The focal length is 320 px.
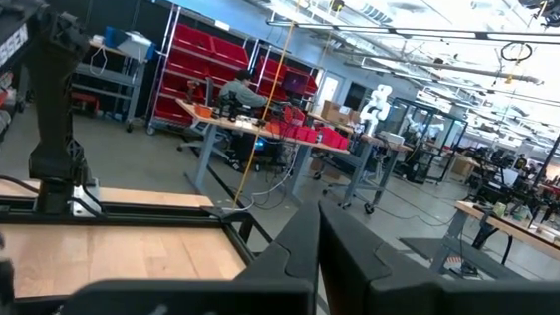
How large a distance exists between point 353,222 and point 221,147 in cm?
339.4

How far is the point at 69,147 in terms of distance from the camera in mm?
571

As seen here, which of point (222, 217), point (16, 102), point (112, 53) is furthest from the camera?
point (112, 53)

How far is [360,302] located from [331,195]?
4041 mm

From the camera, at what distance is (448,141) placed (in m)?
4.977

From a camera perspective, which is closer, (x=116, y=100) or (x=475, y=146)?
(x=116, y=100)

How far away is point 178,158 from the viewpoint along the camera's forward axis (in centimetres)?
367.9

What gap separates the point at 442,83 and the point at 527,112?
3.904ft

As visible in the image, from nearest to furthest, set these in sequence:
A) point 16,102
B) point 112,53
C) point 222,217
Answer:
1. point 222,217
2. point 16,102
3. point 112,53

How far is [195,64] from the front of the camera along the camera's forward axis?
416.3 cm

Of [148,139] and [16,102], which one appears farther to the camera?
[148,139]

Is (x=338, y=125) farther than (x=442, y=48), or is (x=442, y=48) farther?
(x=442, y=48)

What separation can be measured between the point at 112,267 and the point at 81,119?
4063 millimetres

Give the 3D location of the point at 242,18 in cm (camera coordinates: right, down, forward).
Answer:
(-53.0, -197.8, 458.6)

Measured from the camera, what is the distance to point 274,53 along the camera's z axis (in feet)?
15.348

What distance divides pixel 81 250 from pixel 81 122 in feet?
12.836

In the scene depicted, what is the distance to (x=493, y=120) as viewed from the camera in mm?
4690

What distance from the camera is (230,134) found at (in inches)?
130.75

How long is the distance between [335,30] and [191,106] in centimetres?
317.0

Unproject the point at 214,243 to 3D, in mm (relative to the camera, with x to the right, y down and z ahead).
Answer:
(-148, 195, 733)

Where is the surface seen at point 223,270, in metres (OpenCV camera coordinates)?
(-0.113, 0.228, 0.651)

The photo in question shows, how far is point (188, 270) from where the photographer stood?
61.7cm

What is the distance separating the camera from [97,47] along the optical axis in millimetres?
3779
